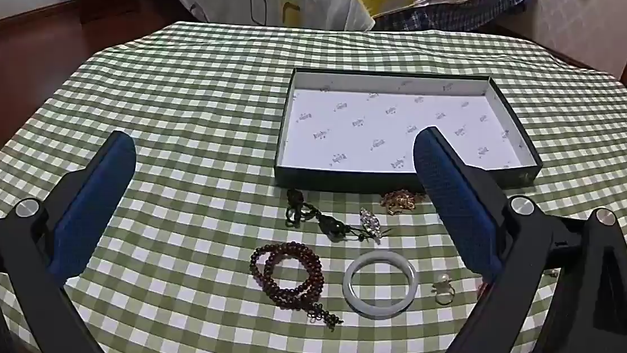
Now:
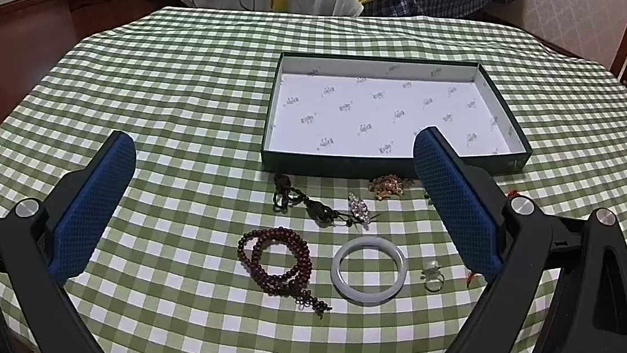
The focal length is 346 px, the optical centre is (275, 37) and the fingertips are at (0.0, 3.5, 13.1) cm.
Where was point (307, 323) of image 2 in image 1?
[319, 336]
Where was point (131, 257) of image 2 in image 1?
[143, 271]
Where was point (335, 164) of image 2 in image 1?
[348, 180]
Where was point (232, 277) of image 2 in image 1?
[245, 291]
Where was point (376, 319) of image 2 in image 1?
[386, 332]
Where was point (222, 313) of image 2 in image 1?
[234, 326]
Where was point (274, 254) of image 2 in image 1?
[286, 268]
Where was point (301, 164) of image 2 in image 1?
[314, 180]
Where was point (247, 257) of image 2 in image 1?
[259, 271]
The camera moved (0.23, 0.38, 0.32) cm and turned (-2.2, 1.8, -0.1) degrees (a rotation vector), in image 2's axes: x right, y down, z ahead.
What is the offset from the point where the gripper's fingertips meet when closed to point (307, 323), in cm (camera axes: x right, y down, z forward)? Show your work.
Match in image 1: (319, 336)
Lens distortion: too large to triangulate
Depth ≈ 20.8 cm
Right of the camera ≈ 2.6 cm
Down from the camera ≈ 23.2 cm
Offset = (right, down, depth) - fingertips = (2.6, 23.2, 20.8) - (0.0, 3.5, 13.1) = (2.6, 19.7, 7.7) cm
Between the fingers? no
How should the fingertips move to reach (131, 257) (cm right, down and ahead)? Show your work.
Match in image 1: (143, 271)
Lens distortion: too large to triangulate
Depth ≈ 25.4 cm
Right of the camera ≈ -13.4 cm
Down from the camera ≈ 20.5 cm
Offset = (right, down, depth) - fingertips = (-13.4, 20.5, 25.4) - (0.0, 3.5, 13.1) = (-13.4, 17.0, 12.3) cm
Between the fingers? no
